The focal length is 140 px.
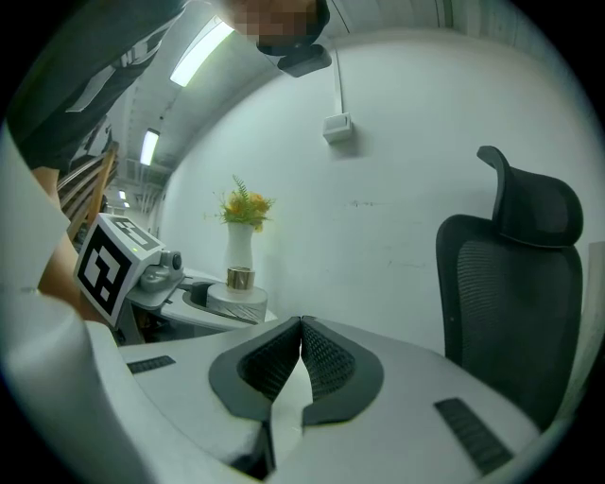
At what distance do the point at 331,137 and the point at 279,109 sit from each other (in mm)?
406

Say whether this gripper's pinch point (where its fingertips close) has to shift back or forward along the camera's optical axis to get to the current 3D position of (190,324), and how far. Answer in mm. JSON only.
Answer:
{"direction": "back", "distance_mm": 27}

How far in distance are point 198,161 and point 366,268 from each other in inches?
60.68

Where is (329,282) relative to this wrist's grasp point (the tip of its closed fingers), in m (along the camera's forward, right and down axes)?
(0.256, 0.075, 0.057)

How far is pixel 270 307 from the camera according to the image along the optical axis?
45.6 cm

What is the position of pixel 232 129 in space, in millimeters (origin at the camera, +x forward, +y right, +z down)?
(756, -480, -750)

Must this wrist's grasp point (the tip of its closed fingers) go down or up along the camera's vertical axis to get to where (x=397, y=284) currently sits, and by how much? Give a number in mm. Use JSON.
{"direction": "down", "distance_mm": 45}

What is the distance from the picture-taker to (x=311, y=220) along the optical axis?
15.93 inches

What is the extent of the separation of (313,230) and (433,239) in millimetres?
298

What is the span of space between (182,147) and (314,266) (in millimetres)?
2828

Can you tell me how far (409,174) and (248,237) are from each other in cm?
42.8

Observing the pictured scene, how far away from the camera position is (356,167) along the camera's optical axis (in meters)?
0.347

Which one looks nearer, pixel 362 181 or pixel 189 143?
pixel 362 181

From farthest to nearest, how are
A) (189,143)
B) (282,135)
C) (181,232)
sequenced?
(189,143)
(181,232)
(282,135)

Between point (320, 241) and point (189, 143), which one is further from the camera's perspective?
point (189, 143)

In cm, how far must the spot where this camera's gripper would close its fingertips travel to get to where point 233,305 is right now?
6.5

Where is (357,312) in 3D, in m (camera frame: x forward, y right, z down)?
(0.318, 0.133, 0.177)

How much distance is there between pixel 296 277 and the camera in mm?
415

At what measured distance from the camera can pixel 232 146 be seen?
2.329 ft

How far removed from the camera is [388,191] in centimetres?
30.5

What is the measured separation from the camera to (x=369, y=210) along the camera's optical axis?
0.326 meters

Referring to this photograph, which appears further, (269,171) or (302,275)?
(269,171)

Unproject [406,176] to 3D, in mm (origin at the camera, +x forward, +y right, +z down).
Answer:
(282, 248, -154)

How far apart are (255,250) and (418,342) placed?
1.842 ft

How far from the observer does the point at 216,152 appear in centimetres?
83.4

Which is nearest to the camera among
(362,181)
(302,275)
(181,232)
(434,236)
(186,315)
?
(186,315)

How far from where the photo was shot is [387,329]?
278 mm
